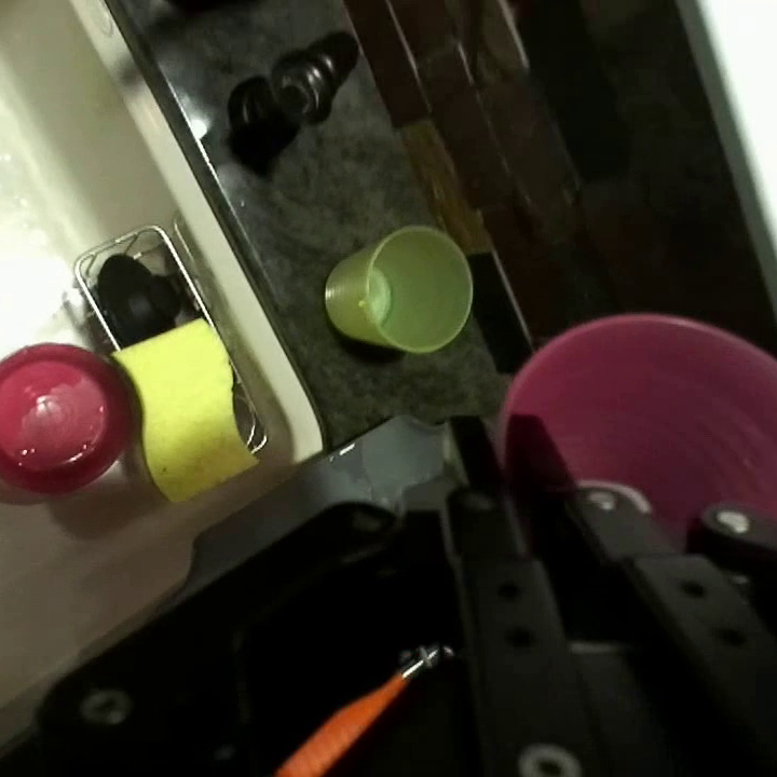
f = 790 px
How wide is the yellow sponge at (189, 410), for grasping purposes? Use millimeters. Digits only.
69

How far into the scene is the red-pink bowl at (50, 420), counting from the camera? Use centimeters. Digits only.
65.5

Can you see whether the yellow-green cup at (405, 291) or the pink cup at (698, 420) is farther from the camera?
yellow-green cup

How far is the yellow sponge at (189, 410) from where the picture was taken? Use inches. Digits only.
22.0

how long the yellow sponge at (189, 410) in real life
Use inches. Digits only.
4.5

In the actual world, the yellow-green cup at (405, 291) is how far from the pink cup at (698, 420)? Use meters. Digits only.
0.354

